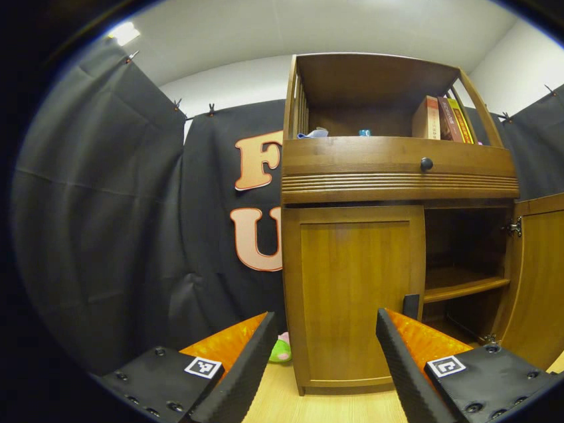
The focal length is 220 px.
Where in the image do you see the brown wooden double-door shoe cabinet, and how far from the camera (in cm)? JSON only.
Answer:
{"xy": [398, 169], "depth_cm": 32.8}

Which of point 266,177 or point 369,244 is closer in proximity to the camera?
point 369,244

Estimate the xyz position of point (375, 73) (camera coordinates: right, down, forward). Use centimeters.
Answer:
(30.5, -58.6, 56.9)

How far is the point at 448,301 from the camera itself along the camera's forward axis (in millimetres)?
550

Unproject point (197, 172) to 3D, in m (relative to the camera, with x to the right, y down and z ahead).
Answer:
(-0.433, -0.217, 1.003)

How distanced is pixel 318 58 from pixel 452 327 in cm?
120.3

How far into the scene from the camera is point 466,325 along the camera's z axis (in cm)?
41.0

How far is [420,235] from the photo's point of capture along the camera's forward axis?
1.017ft

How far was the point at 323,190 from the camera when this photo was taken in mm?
346

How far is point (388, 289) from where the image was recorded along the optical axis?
0.308 metres

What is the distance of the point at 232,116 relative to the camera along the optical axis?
3.538ft

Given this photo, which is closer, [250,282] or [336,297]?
[336,297]

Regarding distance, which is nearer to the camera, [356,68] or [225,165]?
[356,68]

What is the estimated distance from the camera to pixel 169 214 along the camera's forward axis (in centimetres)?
87.8

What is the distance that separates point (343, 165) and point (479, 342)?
0.724 metres

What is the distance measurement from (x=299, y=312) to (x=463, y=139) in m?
0.658

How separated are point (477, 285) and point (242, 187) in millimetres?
970

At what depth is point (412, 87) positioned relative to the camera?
1.891 feet
